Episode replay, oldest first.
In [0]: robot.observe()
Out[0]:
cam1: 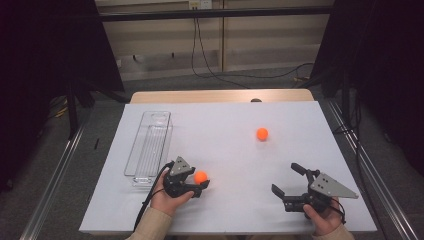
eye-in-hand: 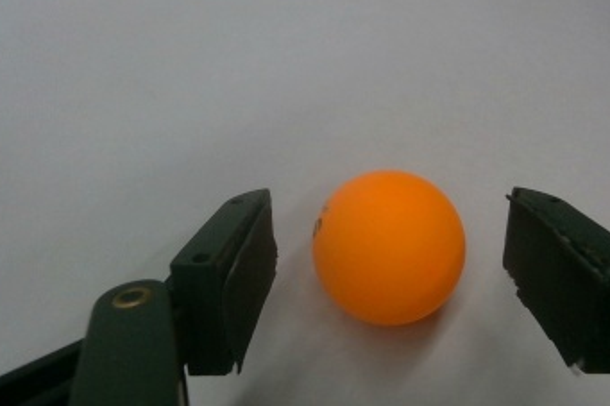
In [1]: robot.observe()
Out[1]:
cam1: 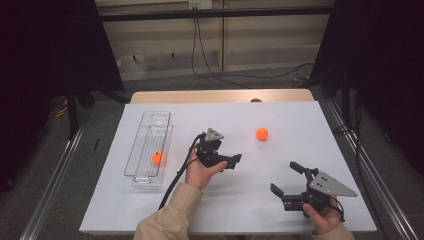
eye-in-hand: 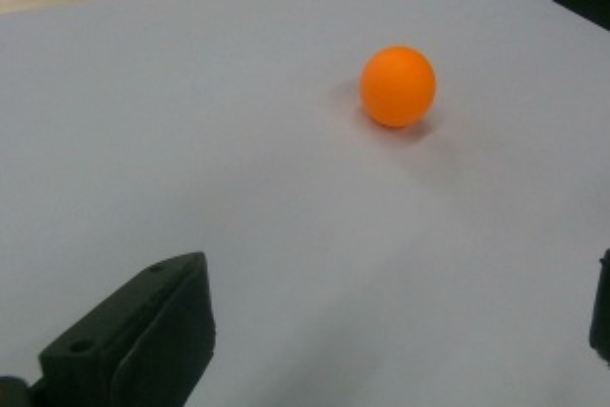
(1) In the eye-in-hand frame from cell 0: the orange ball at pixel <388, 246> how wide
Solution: 4 centimeters
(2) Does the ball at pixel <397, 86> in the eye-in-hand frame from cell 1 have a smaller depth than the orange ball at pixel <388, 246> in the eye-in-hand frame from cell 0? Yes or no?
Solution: no
